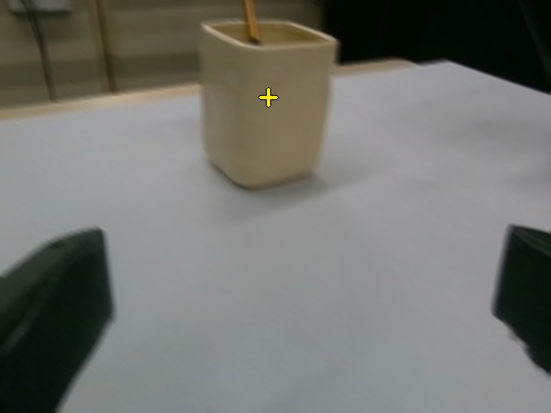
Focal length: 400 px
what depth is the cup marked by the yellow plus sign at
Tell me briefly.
It's about 27.2 centimetres away.
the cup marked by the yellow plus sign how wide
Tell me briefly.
Approximately 9.8 centimetres.
